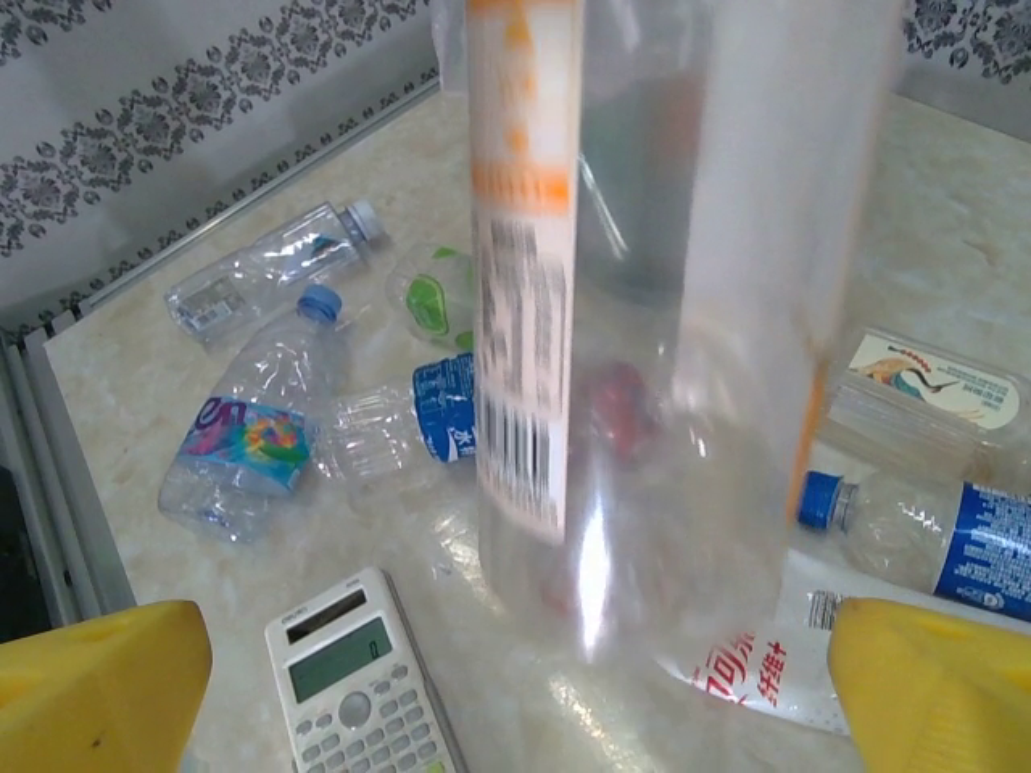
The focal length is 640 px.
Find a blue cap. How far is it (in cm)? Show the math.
Location: (319, 305)
Opposite edges: (303, 295), (339, 313)
Size in the image = √((339 − 303)² + (313 − 295)²) = 40 px
Real size ≈ 3.0 cm
Depth = focal length × real size ÷ size in the image = 640 × 3.0 ÷ 40 = 48.0 cm
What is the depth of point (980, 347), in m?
0.392
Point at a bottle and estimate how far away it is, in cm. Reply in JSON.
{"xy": [245, 451], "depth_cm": 40.4}
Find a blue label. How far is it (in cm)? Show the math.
Location: (986, 572)
Opposite edges: (982, 607), (1013, 497)
Size in the image = √((1013 − 982)² + (607 − 497)²) = 114 px
Real size ≈ 5.3 cm
Depth = focal length × real size ÷ size in the image = 640 × 5.3 ÷ 114 = 29.8 cm
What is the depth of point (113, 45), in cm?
56.5
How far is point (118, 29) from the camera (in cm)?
55.9
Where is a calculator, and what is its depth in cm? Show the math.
Location: (363, 709)
Opposite edges: (286, 717), (422, 667)
Size in the image = √((422 − 286)² + (717 − 667)²) = 145 px
Real size ≈ 8.0 cm
Depth = focal length × real size ÷ size in the image = 640 × 8.0 ÷ 145 = 35.3 cm
